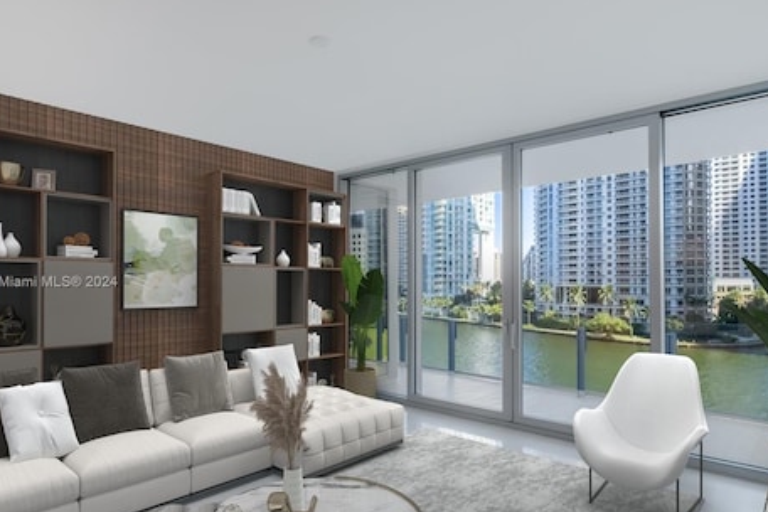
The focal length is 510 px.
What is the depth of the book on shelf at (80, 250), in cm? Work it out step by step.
Edges: (57, 250), (98, 252)
Actual span ≈ 32.0 cm
Span in pixels = √((98 - 57)² + (252 - 250)²) = 41 px
Distance = focal length · actual span / span in pixels = 510 · 32.0 / 41 = 398.0 cm
